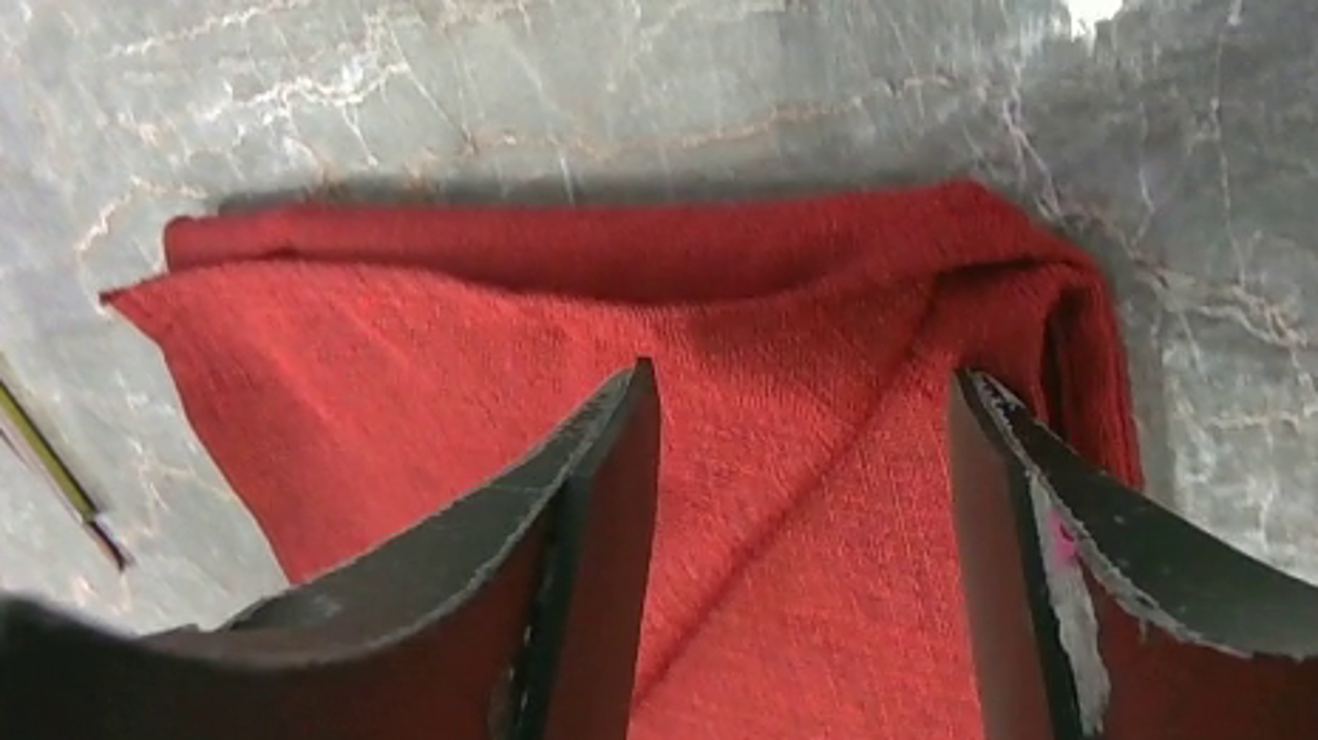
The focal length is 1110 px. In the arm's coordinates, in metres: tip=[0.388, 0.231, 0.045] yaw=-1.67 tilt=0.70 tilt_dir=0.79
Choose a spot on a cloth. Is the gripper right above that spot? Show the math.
Cloth: pixel (364, 358)
Spot straight below the gripper: (894, 315)
Error right in the picture ~ -0.134 m
Error up in the picture ~ -0.048 m
Picture right, in the arm's axes = (cos(yaw), sin(yaw)) = (cos(-1.67), sin(-1.67)) = (-0.099, -0.995)
Picture up, in the arm's axes = (-sin(yaw), cos(yaw)) = (0.995, -0.099)
Move = error right * picture right + error up * picture up = -0.134 * (-0.099, -0.995) + (-0.048) * (0.995, -0.099) = (-0.034, 0.138) m
New position = tip + move = (0.388, 0.231) + (-0.034, 0.138) = (0.354, 0.369) m
Length of the move = sqrt((-0.034)**2 + 0.138**2) = 0.142 m
Lined up (within 0.02 m)? 0.142 >= 0.02, so no
